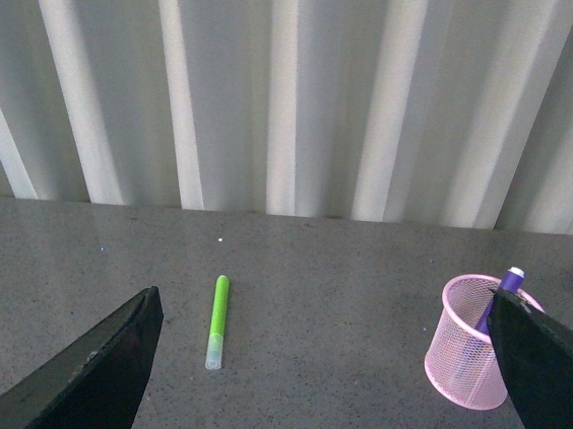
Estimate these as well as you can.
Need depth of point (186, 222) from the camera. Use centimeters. Its depth is about 64.9 centimeters.
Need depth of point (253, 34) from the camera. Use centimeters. Its depth is about 56.1 centimeters.
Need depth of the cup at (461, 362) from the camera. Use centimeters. Its depth is about 36.3 centimeters.
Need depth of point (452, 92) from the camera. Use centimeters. Its depth is about 59.9 centimeters.
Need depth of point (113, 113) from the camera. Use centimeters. Its depth is about 60.8 centimeters.
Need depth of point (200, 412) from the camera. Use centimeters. Its depth is about 36.6 centimeters.
